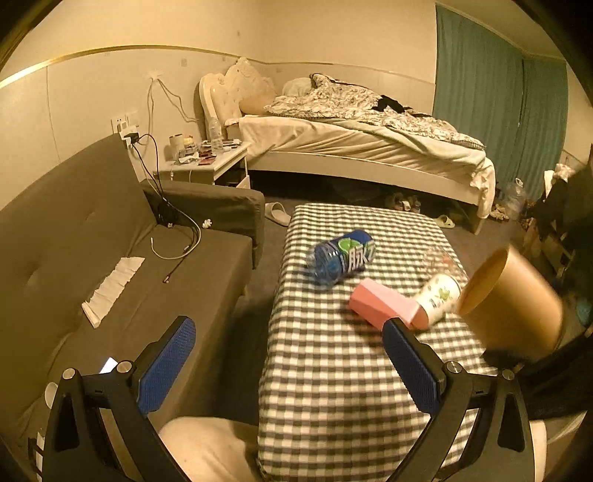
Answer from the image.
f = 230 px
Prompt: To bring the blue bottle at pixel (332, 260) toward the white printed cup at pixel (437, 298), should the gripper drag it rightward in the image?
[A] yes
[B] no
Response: [A] yes

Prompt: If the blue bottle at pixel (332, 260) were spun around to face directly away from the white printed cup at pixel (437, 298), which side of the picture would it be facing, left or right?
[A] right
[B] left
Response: [B] left

